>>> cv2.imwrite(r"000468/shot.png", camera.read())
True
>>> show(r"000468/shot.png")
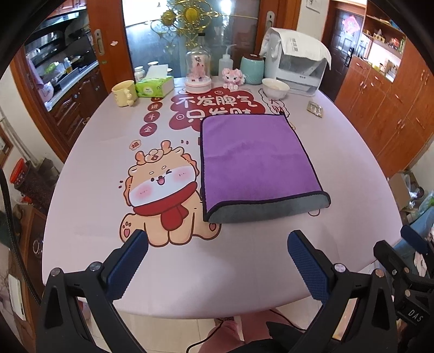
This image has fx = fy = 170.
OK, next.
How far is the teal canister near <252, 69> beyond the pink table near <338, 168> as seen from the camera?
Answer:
approx. 18.0 cm
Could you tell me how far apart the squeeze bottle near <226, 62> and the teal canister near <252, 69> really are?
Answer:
approx. 11.3 cm
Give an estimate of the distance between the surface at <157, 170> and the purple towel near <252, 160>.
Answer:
approx. 22.7 cm
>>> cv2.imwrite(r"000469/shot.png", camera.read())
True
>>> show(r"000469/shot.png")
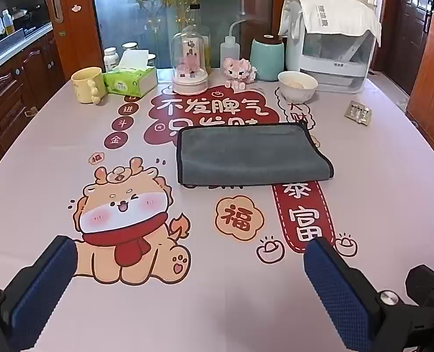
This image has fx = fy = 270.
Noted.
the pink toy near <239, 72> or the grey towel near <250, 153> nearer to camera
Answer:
the grey towel
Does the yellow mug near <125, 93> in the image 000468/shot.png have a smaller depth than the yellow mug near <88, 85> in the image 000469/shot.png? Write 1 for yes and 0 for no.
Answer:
1
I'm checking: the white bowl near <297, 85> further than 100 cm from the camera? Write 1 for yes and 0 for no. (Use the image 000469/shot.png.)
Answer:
0
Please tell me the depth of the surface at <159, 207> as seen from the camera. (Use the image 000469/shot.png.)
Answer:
approx. 45.8 cm
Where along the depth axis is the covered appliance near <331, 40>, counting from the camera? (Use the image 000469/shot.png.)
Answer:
approx. 66.1 cm
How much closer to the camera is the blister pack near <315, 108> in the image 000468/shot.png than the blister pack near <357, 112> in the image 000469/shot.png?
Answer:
12.1 cm
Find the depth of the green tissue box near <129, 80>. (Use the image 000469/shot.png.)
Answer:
approx. 69.1 cm
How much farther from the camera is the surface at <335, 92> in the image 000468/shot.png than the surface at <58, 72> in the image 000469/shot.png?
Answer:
29.1 cm
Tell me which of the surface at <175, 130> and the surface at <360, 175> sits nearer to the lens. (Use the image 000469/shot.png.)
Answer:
the surface at <360, 175>
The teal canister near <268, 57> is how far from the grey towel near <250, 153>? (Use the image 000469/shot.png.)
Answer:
approx. 38.9 cm
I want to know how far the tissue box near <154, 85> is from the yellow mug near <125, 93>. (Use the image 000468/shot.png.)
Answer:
approx. 11.5 cm
